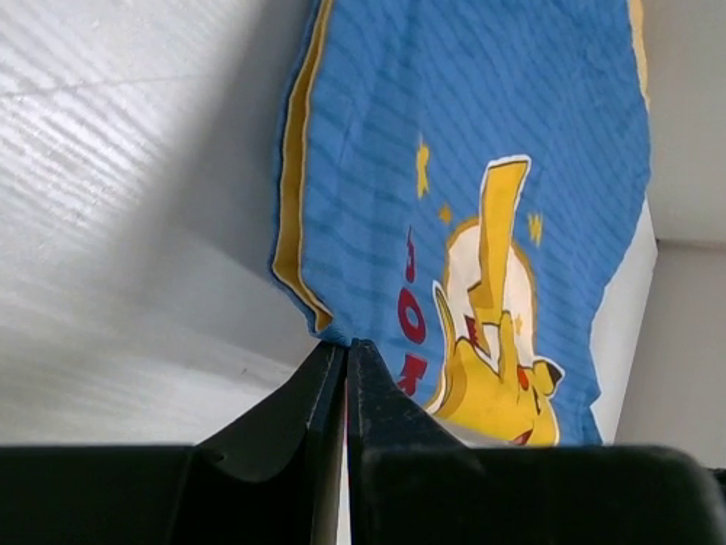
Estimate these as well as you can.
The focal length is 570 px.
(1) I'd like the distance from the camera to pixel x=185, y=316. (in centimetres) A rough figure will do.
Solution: It's 17 centimetres away.
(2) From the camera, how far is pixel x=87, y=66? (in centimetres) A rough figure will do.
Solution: Pixel x=87, y=66 sits about 14 centimetres away.
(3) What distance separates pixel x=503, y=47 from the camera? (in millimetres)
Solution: It's roughly 285 millimetres from the lens.
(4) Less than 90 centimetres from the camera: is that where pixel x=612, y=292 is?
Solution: Yes
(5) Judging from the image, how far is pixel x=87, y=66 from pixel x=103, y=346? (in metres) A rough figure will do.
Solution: About 0.07 metres, straight-line.
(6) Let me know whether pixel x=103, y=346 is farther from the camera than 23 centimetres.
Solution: No
